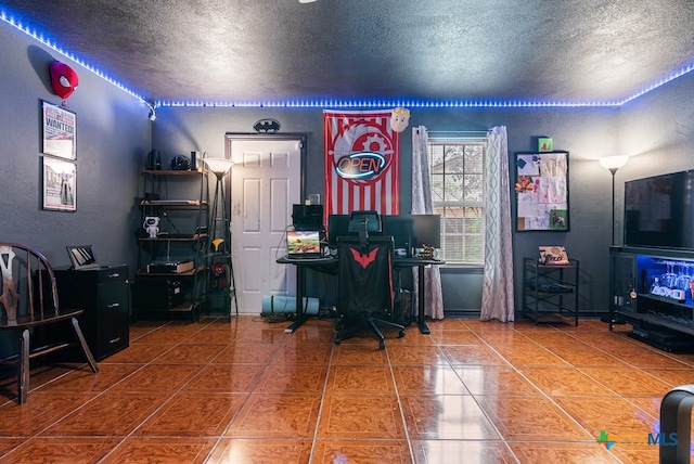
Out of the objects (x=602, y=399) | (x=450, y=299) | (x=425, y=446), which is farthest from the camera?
(x=450, y=299)

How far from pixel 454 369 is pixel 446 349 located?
19.7 inches

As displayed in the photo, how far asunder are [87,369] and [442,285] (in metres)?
3.73

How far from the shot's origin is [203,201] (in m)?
4.55

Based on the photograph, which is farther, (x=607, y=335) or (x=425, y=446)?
(x=607, y=335)

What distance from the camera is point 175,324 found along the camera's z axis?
4.14 metres

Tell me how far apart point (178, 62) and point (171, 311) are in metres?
2.66

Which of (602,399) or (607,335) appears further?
(607,335)

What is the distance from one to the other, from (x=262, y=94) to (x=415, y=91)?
5.94 ft

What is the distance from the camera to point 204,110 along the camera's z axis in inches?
182

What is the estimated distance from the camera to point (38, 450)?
1.73 metres

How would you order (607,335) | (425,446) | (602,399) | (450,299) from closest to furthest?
(425,446) → (602,399) → (607,335) → (450,299)

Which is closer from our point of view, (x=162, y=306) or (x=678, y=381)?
(x=678, y=381)

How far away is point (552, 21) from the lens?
2713mm

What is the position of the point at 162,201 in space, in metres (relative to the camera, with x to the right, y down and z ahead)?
(-2.22, -0.37, 4.32)

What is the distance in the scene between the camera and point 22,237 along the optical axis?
2.85 metres

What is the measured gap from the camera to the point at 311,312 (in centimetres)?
441

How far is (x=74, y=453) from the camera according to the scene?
1707 mm

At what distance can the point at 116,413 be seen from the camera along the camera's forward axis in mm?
2088

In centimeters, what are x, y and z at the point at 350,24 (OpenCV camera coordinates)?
(3, -160, 278)

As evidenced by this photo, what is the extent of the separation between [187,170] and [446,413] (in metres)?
3.83

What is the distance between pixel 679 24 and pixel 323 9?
271 centimetres

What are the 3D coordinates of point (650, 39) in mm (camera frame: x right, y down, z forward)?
(2503, -1590, 2973)
